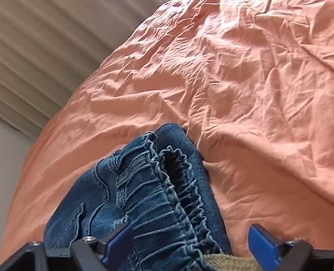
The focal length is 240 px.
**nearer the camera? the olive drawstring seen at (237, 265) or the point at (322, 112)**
Going with the olive drawstring seen at (237, 265).

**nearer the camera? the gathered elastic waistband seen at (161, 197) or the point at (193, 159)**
Going with the gathered elastic waistband seen at (161, 197).

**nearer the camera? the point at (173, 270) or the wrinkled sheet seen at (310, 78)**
Going with the point at (173, 270).

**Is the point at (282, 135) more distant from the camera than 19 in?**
no

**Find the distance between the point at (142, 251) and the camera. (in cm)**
Roughly 17.7 cm from the viewpoint.

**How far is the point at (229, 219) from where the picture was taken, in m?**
That's 0.190 m.

